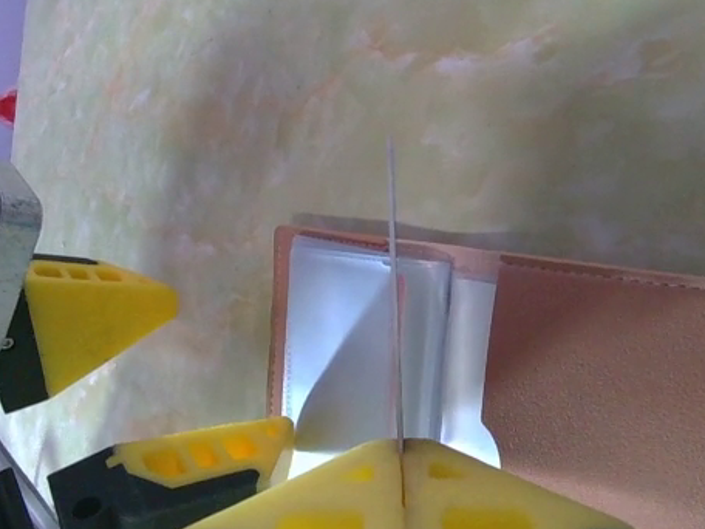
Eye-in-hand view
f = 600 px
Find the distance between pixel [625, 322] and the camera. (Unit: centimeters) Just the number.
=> 12.9
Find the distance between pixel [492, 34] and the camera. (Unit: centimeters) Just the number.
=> 16.2
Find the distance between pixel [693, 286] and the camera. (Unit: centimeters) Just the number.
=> 11.9
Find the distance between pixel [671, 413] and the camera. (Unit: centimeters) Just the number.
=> 12.2
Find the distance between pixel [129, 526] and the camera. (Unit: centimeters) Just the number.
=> 14.8
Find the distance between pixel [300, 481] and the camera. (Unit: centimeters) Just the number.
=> 8.0
